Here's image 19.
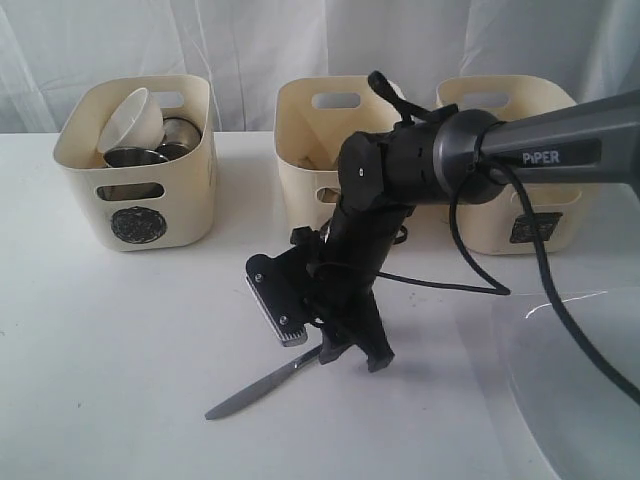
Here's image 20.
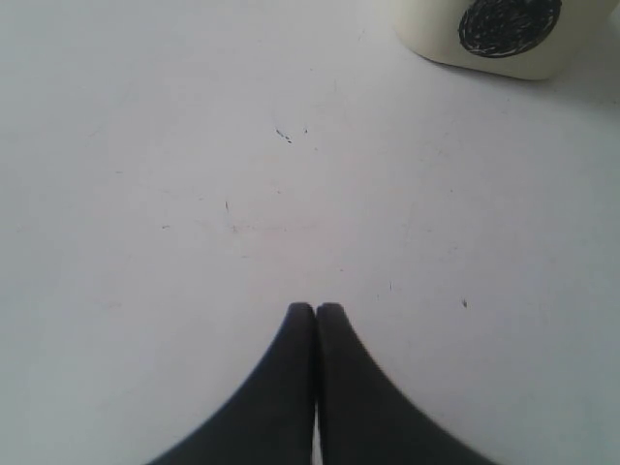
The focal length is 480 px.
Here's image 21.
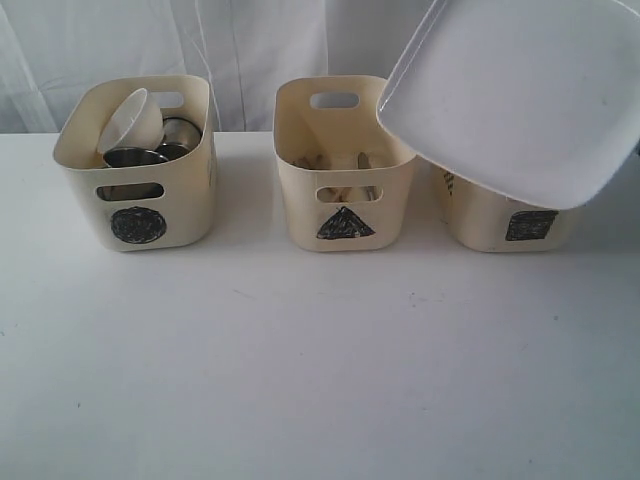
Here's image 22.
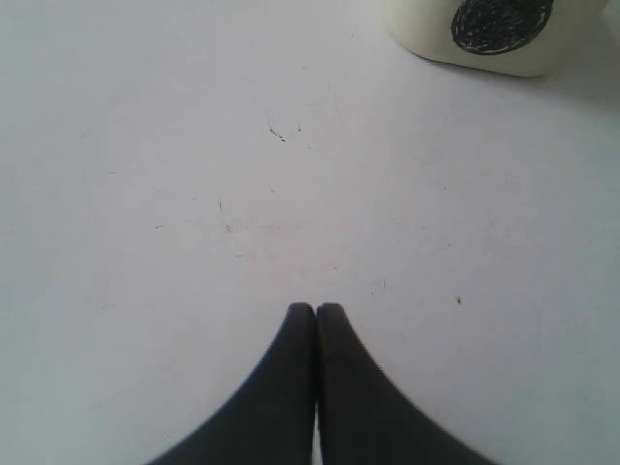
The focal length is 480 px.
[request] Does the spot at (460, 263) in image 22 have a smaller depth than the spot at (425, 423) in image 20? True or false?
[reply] false
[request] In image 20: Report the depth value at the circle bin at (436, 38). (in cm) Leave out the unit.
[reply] 41.7
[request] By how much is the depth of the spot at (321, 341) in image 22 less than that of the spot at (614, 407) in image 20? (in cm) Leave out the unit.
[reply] 16.6
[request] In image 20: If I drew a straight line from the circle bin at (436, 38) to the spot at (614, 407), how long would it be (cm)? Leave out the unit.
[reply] 30.5
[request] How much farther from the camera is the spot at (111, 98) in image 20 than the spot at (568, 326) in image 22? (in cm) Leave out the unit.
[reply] 4.8
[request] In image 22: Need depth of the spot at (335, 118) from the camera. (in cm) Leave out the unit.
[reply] 36.8
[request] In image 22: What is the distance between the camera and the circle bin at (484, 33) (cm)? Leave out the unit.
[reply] 39.7
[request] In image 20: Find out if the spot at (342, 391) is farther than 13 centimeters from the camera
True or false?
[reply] false
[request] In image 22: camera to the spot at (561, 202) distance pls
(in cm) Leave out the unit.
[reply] 35.7
